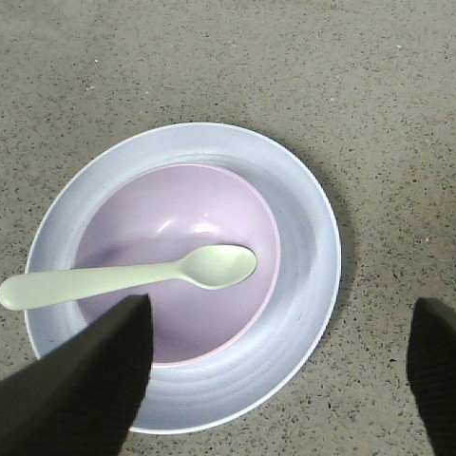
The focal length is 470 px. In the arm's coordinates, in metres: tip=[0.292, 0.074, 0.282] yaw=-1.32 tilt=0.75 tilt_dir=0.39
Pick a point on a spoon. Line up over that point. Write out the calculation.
Spoon: at (212, 266)
Spot straight below the gripper: (317, 370)
Error right in the picture ≈ -0.072 m
Error up in the picture ≈ 0.068 m
Picture right, in the arm's axes = (cos(yaw), sin(yaw)) = (cos(-1.32), sin(-1.32)) = (0.248, -0.969)
Picture up, in the arm's axes = (-sin(yaw), cos(yaw)) = (0.969, 0.248)
Move = error right · picture right + error up · picture up = -0.072 · (0.248, -0.969) + 0.068 · (0.969, 0.248) = (0.048, 0.087) m
New position = tip + move = (0.292, 0.074) + (0.048, 0.087) = (0.340, 0.161) m
Distance to move = √(0.048² + 0.087²) = 0.099 m
Lined up to begin with (within 0.02 m)? 0.099 ≥ 0.02, so no
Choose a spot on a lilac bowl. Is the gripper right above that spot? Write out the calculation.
Lilac bowl: at (180, 208)
Spot straight below the gripper: (317, 370)
Error right in the picture ≈ -0.099 m
Error up in the picture ≈ 0.112 m
Picture right, in the arm's axes = (cos(yaw), sin(yaw)) = (cos(-1.32), sin(-1.32)) = (0.248, -0.969)
Picture up, in the arm's axes = (-sin(yaw), cos(yaw)) = (0.969, 0.248)
Move = error right · picture right + error up · picture up = -0.099 · (0.248, -0.969) + 0.112 · (0.969, 0.248) = (0.084, 0.124) m
New position = tip + move = (0.292, 0.074) + (0.084, 0.124) = (0.376, 0.198) m
Distance to move = √(0.084² + 0.124²) = 0.150 m
Lined up (within 0.02 m)? 0.150 ≥ 0.02, so no
